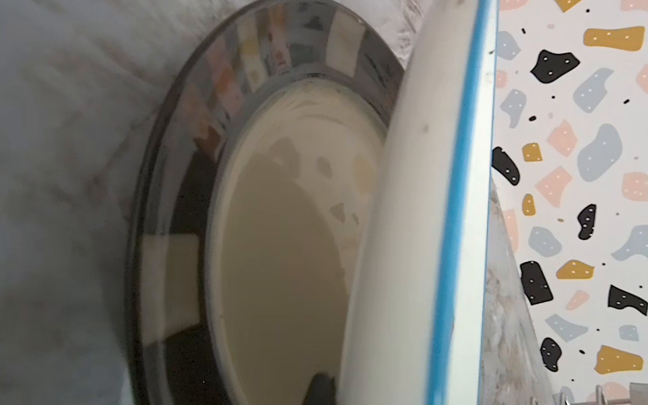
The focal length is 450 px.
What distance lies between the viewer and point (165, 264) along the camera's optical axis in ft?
0.411

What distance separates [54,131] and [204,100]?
0.133ft

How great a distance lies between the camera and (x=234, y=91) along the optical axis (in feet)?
0.503

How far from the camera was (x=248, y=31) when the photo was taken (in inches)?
6.20

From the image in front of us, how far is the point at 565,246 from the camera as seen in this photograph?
0.514 metres

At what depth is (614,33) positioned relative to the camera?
1.285ft

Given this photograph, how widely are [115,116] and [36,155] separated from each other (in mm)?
24

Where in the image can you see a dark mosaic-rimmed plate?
[280,209]

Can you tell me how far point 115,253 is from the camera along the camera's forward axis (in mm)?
142

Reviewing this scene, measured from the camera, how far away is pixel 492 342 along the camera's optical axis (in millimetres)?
410

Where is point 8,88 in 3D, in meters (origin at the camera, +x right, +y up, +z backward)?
(-0.082, 0.029, -0.123)

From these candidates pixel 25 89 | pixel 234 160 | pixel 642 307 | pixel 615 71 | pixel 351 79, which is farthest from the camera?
pixel 642 307

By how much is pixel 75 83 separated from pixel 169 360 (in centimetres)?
7.8

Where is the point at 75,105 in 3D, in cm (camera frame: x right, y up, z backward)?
(-7.1, 2.7, -13.5)

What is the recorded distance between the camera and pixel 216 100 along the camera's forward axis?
14.6 centimetres

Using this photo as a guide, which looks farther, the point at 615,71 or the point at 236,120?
the point at 615,71

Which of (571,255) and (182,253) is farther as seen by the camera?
(571,255)

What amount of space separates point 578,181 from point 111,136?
47.6 centimetres
